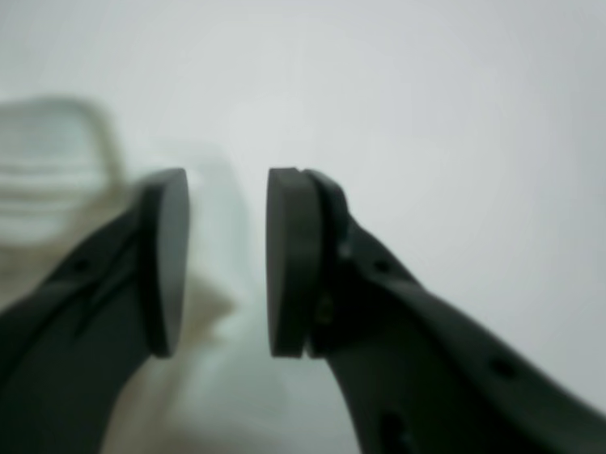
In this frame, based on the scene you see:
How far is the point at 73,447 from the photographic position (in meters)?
0.069

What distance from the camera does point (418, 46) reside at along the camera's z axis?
0.153m

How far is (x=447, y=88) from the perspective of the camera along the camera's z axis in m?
0.149

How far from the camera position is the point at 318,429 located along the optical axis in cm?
13.4

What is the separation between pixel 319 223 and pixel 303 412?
0.234ft

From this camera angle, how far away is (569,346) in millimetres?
133

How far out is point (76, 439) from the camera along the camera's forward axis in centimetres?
7.0

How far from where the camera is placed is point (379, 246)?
0.312ft

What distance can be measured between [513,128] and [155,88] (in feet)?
0.399

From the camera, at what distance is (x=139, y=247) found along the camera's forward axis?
0.286ft

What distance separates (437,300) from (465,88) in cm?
9.4

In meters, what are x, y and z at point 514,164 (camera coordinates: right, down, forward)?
(0.063, -0.019, 0.144)

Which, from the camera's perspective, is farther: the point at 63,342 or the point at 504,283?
the point at 504,283

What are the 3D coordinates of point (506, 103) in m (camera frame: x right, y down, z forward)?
(0.063, -0.039, 0.147)

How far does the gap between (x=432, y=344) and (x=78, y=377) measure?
5.7 centimetres

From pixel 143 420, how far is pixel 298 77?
0.127 metres

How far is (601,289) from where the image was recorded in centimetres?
13.6

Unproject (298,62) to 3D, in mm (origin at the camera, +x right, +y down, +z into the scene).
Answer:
(-2, -58, 155)

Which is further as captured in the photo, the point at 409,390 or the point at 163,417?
the point at 163,417

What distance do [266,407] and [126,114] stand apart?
0.115 metres
